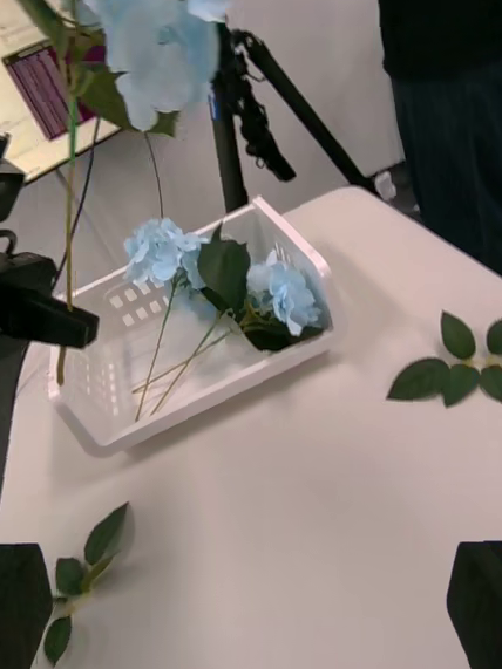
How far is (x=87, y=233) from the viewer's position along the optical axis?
1.967 meters

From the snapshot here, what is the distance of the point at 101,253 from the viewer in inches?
80.05

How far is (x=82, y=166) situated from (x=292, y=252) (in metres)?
1.483

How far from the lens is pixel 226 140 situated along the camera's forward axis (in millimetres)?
1009

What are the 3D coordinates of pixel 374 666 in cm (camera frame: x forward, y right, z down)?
(35.8, 9.5, 25.6)

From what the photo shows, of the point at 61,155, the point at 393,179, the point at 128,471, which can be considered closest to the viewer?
the point at 128,471

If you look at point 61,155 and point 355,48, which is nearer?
point 61,155

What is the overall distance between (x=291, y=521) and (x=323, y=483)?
0.051 metres

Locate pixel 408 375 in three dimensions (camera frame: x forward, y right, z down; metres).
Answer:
(0.530, 0.179, 0.047)

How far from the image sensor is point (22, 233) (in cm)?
188.4

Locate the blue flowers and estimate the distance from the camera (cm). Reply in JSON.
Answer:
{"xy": [279, 291], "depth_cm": 54.6}

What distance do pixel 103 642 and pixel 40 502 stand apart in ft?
0.705

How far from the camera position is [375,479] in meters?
0.465

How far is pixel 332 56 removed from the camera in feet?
6.244

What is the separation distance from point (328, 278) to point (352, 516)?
26.3cm

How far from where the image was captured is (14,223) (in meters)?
1.855

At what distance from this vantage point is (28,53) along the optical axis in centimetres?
143.9

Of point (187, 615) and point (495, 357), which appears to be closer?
point (187, 615)
